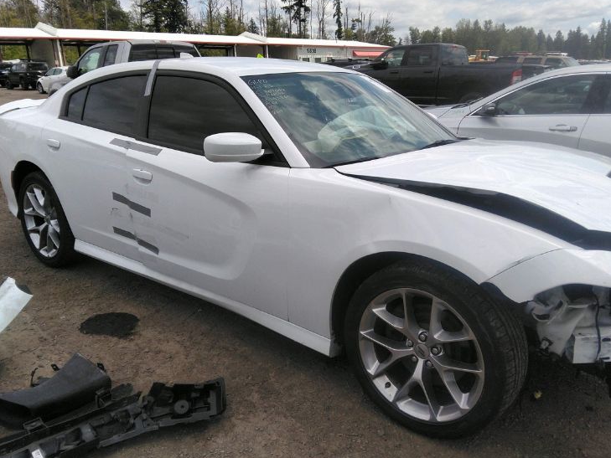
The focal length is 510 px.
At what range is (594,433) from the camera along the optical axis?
7.57ft

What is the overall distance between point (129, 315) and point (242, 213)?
4.54 ft

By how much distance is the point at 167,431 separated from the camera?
7.83 ft

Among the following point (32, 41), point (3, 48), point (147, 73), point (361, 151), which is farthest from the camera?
point (3, 48)

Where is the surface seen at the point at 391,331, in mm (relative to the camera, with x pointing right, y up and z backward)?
(407, -482, -2382)

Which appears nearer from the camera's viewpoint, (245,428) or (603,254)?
(603,254)

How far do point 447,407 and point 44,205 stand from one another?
3.45m

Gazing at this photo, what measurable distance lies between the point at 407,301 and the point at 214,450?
3.56ft

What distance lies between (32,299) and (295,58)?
47507 millimetres

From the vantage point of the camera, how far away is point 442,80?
1196 centimetres

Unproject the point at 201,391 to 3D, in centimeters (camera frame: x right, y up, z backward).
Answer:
(-51, -80, -250)

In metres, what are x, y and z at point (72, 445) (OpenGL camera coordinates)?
(-0.99, -0.92, -2.18)

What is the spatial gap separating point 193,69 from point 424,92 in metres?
10.3

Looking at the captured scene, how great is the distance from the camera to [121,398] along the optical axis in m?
2.48

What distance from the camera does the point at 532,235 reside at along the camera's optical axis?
1.90m

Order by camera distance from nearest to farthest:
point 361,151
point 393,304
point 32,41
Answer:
1. point 393,304
2. point 361,151
3. point 32,41

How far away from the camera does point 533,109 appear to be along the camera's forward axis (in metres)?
5.22

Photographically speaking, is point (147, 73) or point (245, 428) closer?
point (245, 428)

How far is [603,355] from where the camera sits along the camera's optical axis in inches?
77.0

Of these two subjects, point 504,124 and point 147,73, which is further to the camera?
point 504,124

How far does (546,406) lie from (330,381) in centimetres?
108

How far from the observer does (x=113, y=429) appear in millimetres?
2297

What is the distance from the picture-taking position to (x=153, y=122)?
322 centimetres
